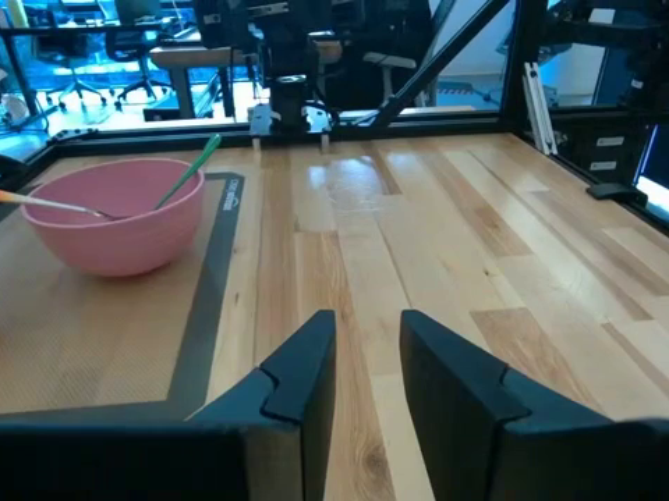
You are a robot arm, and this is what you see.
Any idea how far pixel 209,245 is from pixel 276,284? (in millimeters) 103 millimeters
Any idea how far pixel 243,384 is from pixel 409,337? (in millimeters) 40 millimeters
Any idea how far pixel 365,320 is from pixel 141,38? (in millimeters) 4568 millimeters
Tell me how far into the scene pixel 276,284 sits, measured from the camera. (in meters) 0.394 meters
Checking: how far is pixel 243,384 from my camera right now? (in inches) 2.7 inches
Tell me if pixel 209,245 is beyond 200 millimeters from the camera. yes
